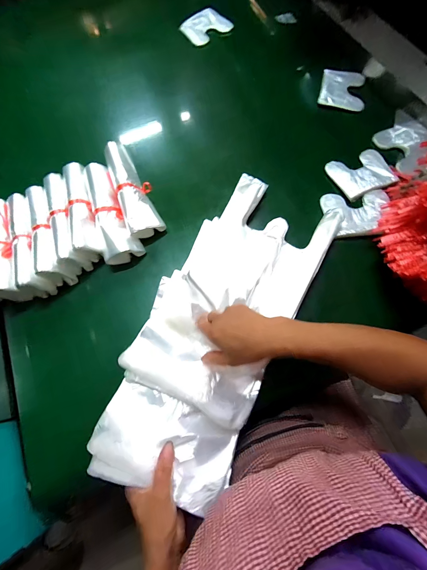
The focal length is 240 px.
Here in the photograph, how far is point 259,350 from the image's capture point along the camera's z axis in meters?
0.31

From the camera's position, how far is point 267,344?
0.30 metres

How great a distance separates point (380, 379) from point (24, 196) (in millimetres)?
655

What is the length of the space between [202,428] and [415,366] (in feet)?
0.91

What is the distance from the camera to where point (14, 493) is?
1.134ft

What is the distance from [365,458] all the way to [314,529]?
9.1 cm

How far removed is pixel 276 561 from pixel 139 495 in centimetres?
18.9

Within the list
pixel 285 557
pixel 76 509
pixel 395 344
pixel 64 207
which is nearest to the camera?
pixel 285 557

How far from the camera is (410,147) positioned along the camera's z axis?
0.51 metres

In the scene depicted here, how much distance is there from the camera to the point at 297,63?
0.72 metres

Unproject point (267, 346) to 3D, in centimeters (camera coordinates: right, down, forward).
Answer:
(6.7, 7.7, 30.4)

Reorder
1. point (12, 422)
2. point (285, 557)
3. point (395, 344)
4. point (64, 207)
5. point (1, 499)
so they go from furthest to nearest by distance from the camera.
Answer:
point (64, 207) → point (12, 422) → point (1, 499) → point (395, 344) → point (285, 557)

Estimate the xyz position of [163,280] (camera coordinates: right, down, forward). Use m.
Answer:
(-0.093, -0.008, 0.454)

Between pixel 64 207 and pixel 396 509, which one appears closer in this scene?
pixel 396 509

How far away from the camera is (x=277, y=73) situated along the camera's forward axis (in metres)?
0.79

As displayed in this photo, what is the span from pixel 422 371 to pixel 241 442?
0.30 meters

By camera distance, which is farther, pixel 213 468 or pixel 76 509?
pixel 76 509

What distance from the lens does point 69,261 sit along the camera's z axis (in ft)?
1.42

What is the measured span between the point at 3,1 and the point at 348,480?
1421mm

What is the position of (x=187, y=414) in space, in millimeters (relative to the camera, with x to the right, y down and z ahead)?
(-38, 189, 357)

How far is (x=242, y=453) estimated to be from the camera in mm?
404

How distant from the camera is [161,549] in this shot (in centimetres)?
27.9

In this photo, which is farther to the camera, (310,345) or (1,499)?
(1,499)
